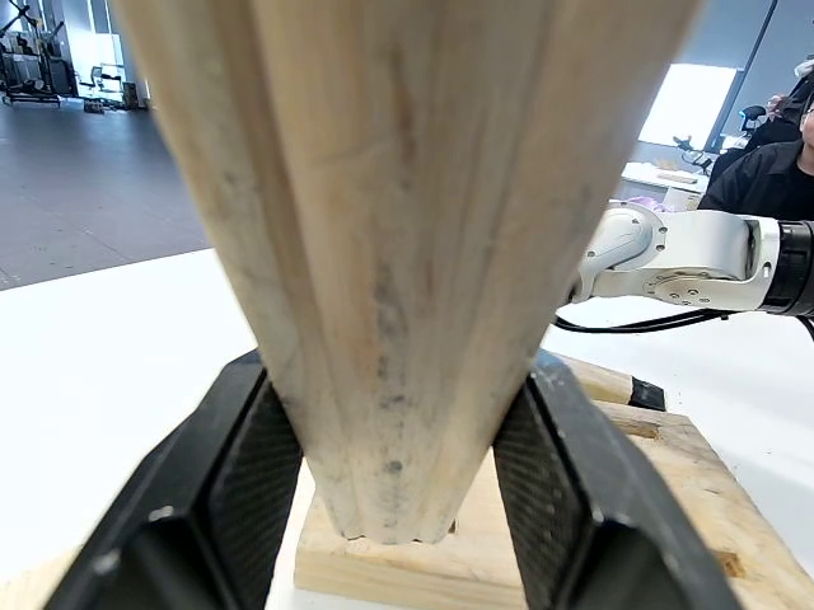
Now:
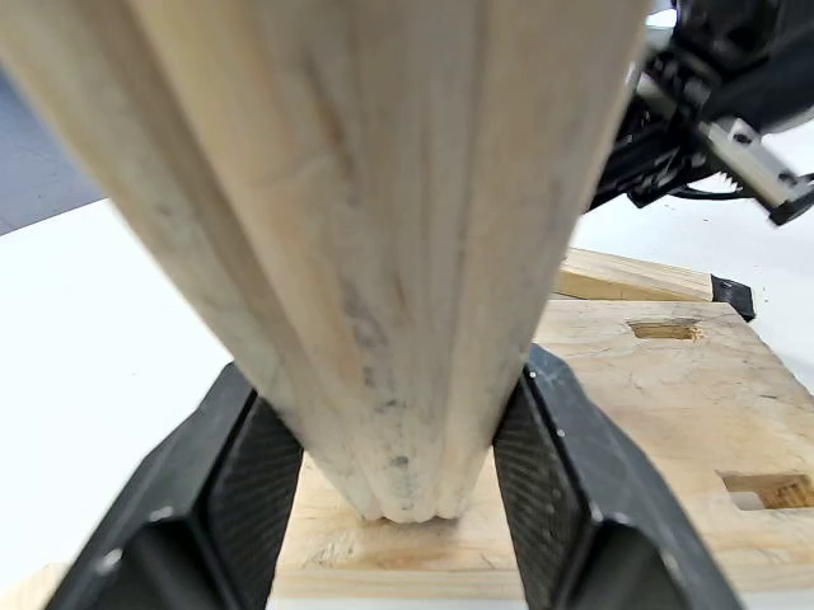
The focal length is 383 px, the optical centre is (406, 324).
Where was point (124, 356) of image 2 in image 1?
[158, 410]
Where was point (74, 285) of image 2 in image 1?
[120, 351]
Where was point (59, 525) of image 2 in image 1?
hidden
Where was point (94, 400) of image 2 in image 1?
[132, 443]
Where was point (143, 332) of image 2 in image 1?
[175, 393]
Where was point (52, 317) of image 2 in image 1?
[101, 374]
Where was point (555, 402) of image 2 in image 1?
on the gripper
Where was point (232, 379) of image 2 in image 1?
on the gripper
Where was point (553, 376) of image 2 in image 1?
on the gripper
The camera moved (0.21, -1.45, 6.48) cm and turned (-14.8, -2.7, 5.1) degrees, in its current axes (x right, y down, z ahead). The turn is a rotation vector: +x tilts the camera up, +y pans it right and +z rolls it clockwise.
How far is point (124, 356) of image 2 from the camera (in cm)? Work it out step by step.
Match in image 1: (158, 410)
Lens distortion: small
With the camera's turn undone = (158, 410) rotated by (14.8, 2.7, -5.1) degrees = (194, 328)
Shift in x = 194 − 124 = 70 px
Pixels from centre = 194 − 406 = -212 px
Depth = (focal length × move right − pixels from centre × move ahead) ÷ shift = (383 × 0.21 − (-212) × 6.48) ÷ 70 = (80.43 − (-1373.76)) ÷ 70 = 1454.19 ÷ 70 = 20.8 cm
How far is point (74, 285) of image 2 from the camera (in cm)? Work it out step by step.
Match in image 1: (120, 351)
Lens distortion: small
With the camera's turn undone = (120, 351) rotated by (14.8, 2.7, -5.1) degrees = (144, 276)
Shift in x = 144 − 74 = 70 px
Pixels from centre = 144 − 406 = -262 px
Depth = (focal length × move right − pixels from centre × move ahead) ÷ shift = (383 × 0.21 − (-262) × 6.48) ÷ 70 = (80.43 − (-1697.76)) ÷ 70 = 1778.19 ÷ 70 = 25.4 cm
